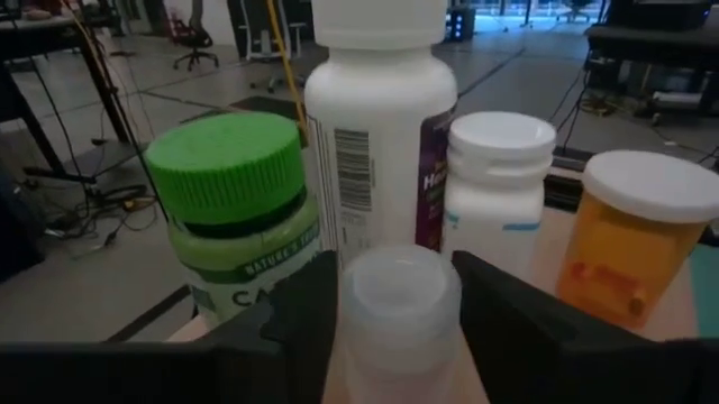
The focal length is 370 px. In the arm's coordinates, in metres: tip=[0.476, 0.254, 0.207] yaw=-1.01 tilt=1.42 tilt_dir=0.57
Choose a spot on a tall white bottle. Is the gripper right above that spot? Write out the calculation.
Tall white bottle: at (376, 146)
Going straight down, the gripper lands at: (396, 269)
Offset right in the image ≈ -0.003 m
Offset up in the image ≈ 0.043 m
Image right, in the arm's axes = (cos(yaw), sin(yaw)) = (cos(-1.01), sin(-1.01)) = (0.532, -0.847)
Image up, in the arm's axes = (-sin(yaw), cos(yaw)) = (0.847, 0.532)
Move = offset right × image right + offset up × image up = -0.003 × (0.532, -0.847) + 0.043 × (0.847, 0.532) = (0.035, 0.025) m
New position = tip + move = (0.476, 0.254) + (0.035, 0.025) = (0.511, 0.279) m
Distance to move = √(0.035² + 0.025²) = 0.043 m
Lined up (within 0.02 m)? 0.043 ≥ 0.02, so no
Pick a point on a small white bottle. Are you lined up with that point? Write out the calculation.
Small white bottle: at (400, 309)
Going straight down, the gripper lands at: (396, 269)
Offset right in the image ≈ 0.000 m
Offset up in the image ≈ -0.019 m
Image right, in the arm's axes = (cos(yaw), sin(yaw)) = (cos(-1.01), sin(-1.01)) = (0.532, -0.847)
Image up, in the arm's axes = (-sin(yaw), cos(yaw)) = (0.847, 0.532)
Move = offset right × image right + offset up × image up = 0.000 × (0.532, -0.847) + (-0.019) × (0.847, 0.532) = (-0.016, -0.010) m
New position = tip + move = (0.476, 0.254) + (-0.016, -0.010) = (0.460, 0.244) m
Distance to move = √((-0.016)² + (-0.010)²) = 0.019 m
Lined up (within 0.02 m)? 0.019 < 0.02, so yes
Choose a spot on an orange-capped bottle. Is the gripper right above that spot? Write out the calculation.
Orange-capped bottle: at (635, 242)
Going straight down, the gripper lands at: (396, 269)
Offset right in the image ≈ 0.091 m
Offset up in the image ≈ 0.025 m
Image right, in the arm's axes = (cos(yaw), sin(yaw)) = (cos(-1.01), sin(-1.01)) = (0.532, -0.847)
Image up, in the arm's axes = (-sin(yaw), cos(yaw)) = (0.847, 0.532)
Move = offset right × image right + offset up × image up = 0.091 × (0.532, -0.847) + 0.025 × (0.847, 0.532) = (0.070, -0.064) m
New position = tip + move = (0.476, 0.254) + (0.070, -0.064) = (0.546, 0.190) m
Distance to move = √(0.070² + (-0.064)²) = 0.095 m
Lined up (within 0.02 m)? 0.095 ≥ 0.02, so no
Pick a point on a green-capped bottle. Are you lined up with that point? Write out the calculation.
Green-capped bottle: at (235, 213)
Going straight down, the gripper lands at: (396, 269)
Offset right in the image ≈ -0.043 m
Offset up in the image ≈ -0.001 m
Image right, in the arm's axes = (cos(yaw), sin(yaw)) = (cos(-1.01), sin(-1.01)) = (0.532, -0.847)
Image up, in the arm's axes = (-sin(yaw), cos(yaw)) = (0.847, 0.532)
Move = offset right × image right + offset up × image up = -0.043 × (0.532, -0.847) + (-0.001) × (0.847, 0.532) = (-0.024, 0.036) m
New position = tip + move = (0.476, 0.254) + (-0.024, 0.036) = (0.452, 0.290) m
Distance to move = √((-0.024)² + 0.036²) = 0.043 m
Lined up (within 0.02 m)? 0.043 ≥ 0.02, so no
